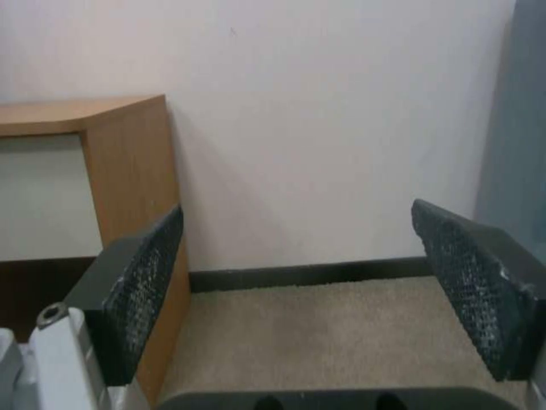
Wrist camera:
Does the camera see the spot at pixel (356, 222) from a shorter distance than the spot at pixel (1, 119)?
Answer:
no
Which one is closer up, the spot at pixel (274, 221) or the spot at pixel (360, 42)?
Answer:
the spot at pixel (360, 42)
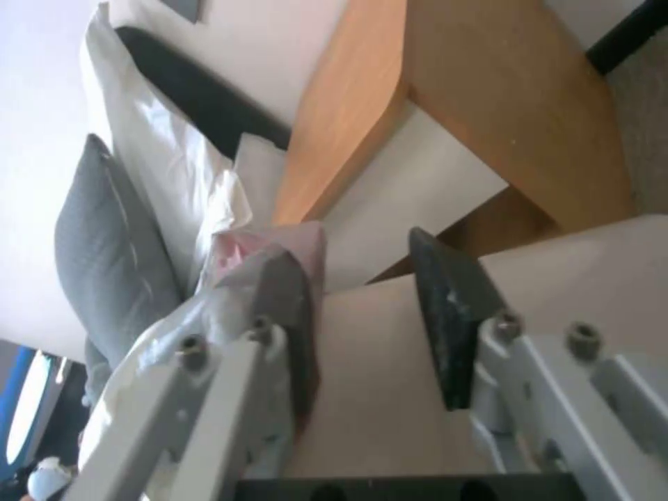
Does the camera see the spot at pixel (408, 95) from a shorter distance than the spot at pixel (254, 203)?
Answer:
yes
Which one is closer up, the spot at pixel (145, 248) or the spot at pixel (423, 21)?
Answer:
the spot at pixel (423, 21)
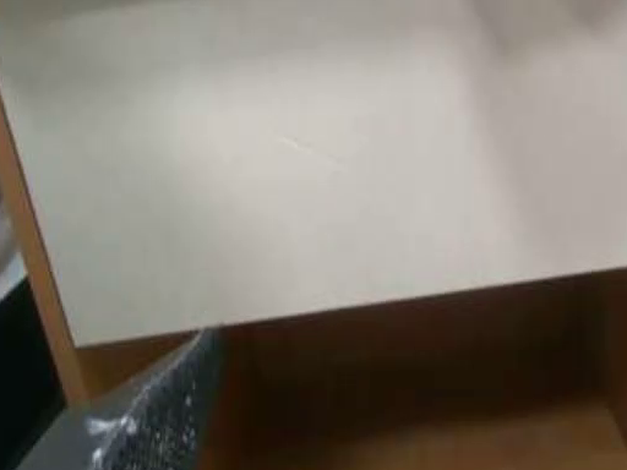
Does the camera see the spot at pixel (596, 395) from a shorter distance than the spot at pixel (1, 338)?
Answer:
no
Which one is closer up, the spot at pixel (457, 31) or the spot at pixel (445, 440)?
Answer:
the spot at pixel (457, 31)
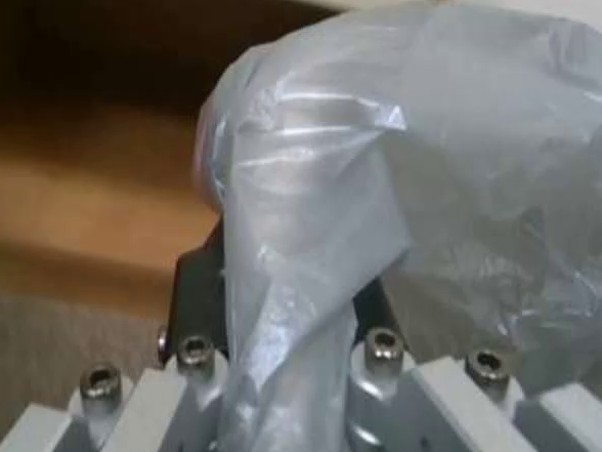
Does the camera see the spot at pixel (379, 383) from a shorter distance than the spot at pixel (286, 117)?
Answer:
yes
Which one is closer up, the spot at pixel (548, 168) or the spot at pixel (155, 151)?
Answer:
the spot at pixel (548, 168)
